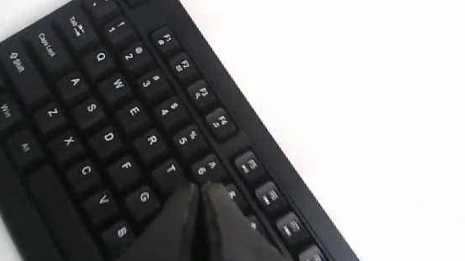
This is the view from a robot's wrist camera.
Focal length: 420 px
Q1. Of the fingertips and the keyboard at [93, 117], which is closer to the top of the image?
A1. The keyboard at [93, 117]

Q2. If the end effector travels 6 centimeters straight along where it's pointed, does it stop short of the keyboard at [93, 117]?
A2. Yes

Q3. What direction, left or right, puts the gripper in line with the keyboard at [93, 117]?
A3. Left

